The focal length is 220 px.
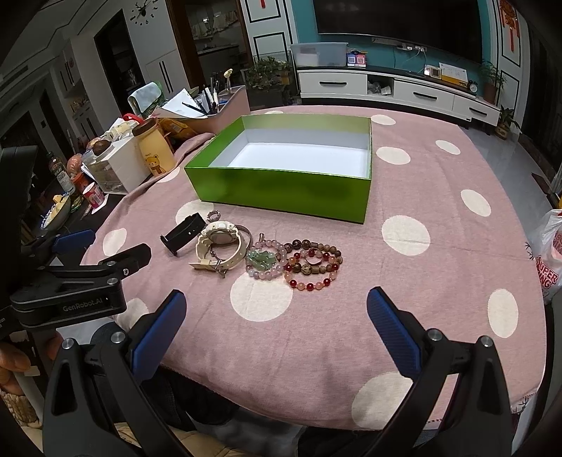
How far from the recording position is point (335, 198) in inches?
10.26

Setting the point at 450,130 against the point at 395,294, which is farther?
the point at 450,130

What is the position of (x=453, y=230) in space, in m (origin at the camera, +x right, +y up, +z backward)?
(0.258, -0.003, -0.240)

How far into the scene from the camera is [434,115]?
1387 mm

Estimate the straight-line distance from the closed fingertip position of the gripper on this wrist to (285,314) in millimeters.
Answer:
105

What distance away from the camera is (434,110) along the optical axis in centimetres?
133.6

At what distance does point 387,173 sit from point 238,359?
361 mm

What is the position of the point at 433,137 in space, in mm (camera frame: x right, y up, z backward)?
(401, 234, -413)

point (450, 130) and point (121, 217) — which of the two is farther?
point (450, 130)

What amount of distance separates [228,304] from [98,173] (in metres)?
0.528

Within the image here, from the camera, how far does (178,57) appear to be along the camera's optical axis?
1818 mm

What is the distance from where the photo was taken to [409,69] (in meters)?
1.354

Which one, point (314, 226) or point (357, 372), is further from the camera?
point (314, 226)

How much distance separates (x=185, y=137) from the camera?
0.543 m

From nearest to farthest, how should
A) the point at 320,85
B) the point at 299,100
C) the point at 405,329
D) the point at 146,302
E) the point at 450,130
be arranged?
the point at 405,329, the point at 146,302, the point at 450,130, the point at 320,85, the point at 299,100

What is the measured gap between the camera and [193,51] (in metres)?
1.901

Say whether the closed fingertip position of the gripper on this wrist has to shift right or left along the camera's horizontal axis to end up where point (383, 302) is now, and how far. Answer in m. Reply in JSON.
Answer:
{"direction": "right", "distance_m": 0.050}

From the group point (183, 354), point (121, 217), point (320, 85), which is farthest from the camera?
point (320, 85)

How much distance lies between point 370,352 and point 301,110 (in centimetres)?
63.2

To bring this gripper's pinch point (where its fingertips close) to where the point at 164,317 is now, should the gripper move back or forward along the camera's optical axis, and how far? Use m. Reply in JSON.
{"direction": "back", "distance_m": 0.046}

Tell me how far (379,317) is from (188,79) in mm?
2996

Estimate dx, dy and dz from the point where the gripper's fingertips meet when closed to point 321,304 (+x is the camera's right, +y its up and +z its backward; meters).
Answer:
(0.046, -0.045, -0.089)

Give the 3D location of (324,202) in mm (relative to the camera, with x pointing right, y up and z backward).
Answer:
(59, 34, -273)

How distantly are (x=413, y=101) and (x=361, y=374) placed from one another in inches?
80.85

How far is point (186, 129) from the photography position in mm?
522

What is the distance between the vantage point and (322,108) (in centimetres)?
57.4

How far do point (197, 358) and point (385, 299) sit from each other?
0.203 m
